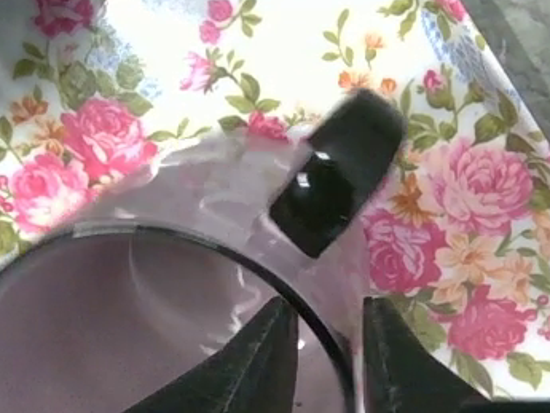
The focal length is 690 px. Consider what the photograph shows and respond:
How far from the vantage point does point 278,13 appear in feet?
0.67

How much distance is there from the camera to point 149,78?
220 millimetres

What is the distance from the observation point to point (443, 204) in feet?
0.70

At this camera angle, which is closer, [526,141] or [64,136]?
[526,141]

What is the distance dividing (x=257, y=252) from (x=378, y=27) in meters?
0.10

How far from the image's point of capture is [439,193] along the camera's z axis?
21.3cm

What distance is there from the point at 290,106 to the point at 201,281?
2.34 inches

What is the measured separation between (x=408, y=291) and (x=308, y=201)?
9.8 centimetres

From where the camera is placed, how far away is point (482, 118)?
202 millimetres

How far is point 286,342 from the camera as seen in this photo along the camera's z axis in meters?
0.13

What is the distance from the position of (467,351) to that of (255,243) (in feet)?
0.40

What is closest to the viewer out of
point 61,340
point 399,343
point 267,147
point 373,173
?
point 399,343

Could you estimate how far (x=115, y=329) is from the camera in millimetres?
195

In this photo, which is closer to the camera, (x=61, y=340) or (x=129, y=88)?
(x=61, y=340)

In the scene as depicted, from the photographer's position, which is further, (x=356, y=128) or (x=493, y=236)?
(x=493, y=236)

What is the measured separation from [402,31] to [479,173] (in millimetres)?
49

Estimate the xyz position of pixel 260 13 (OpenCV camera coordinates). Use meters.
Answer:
(-0.004, -0.056, 0.206)

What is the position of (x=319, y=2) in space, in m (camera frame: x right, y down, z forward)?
(0.013, -0.059, 0.202)

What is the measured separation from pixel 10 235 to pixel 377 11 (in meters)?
0.15

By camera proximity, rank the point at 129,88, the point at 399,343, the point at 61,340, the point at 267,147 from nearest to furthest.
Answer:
1. the point at 399,343
2. the point at 61,340
3. the point at 267,147
4. the point at 129,88

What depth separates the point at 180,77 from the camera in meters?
0.22

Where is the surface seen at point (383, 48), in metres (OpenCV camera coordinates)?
(0.032, -0.046, 0.202)

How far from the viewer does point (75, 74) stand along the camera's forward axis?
0.23m
